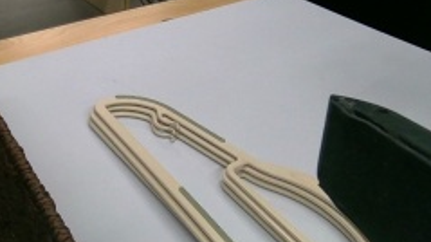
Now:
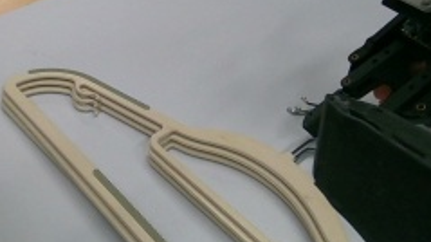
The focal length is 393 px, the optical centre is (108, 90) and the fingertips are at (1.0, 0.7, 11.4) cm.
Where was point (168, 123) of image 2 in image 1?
[242, 156]
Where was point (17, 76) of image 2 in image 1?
[105, 99]
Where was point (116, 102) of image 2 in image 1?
[194, 132]
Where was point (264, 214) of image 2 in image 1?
out of view
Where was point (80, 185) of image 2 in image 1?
[165, 199]
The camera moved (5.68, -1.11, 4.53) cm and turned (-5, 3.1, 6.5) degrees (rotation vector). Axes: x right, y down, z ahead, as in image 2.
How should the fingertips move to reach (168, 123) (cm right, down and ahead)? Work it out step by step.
Same point in image 1: (242, 156)
Lens distortion: small
With the camera's turn undone = (242, 156) rotated by (5, -3.1, -6.5) degrees = (222, 106)
Disparity in x = 222 - 168 = 54 px
Pixels from centre = 222 - 108 = 114 px
Depth = (focal length * move right - pixels from centre * move ahead) / disparity = (393 * 5.68 - 114 * 4.53) / 54 = (2232.24 - 516.42) / 54 = 1715.82 / 54 = 31.8 cm
Right of the camera = (x - centre x) * depth / focal length = (168 - 108) * 31.8 / 393 = 4.9 cm
Down from the camera = (y - centre y) * depth / focal length = (123 - 90) * 31.8 / 393 = 2.7 cm
Offset = (right, down, depth) - fingertips = (4.9, 2.7, 31.8) - (1.0, 0.7, 11.4) = (3.9, 2.0, 20.4) cm
Between the fingers? no
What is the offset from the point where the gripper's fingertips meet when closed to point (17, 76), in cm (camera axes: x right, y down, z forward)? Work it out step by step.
Same point in image 1: (105, 99)
Lens distortion: small
With the camera's turn undone = (105, 99) rotated by (5, -3.1, -6.5) degrees = (83, 66)
Disparity in x = 83 - 17 = 66 px
Pixels from centre = 83 - 108 = -25 px
Depth = (focal length * move right - pixels from centre * move ahead) / disparity = (393 * 5.68 - (-25) * 4.53) / 66 = (2232.24 - (-113.25)) / 66 = 2345.49 / 66 = 35.5 cm
Right of the camera = (x - centre x) * depth / focal length = (17 - 108) * 35.5 / 393 = -8.2 cm
Down from the camera = (y - centre y) * depth / focal length = (76 - 90) * 35.5 / 393 = -1.3 cm
Offset = (right, down, depth) - fingertips = (-8.2, -1.3, 35.5) - (1.0, 0.7, 11.4) = (-9.2, -2.0, 24.1) cm
Between the fingers? no
